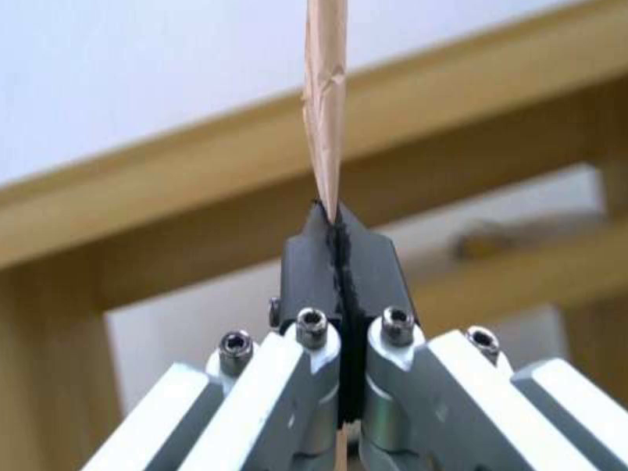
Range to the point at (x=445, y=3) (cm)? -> about 127.4 centimetres
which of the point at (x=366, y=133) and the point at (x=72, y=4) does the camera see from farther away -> the point at (x=72, y=4)
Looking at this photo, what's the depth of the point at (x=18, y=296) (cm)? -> about 67.4 centimetres
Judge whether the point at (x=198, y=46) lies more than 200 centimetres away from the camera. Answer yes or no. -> no
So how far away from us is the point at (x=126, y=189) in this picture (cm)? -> about 60.2 centimetres
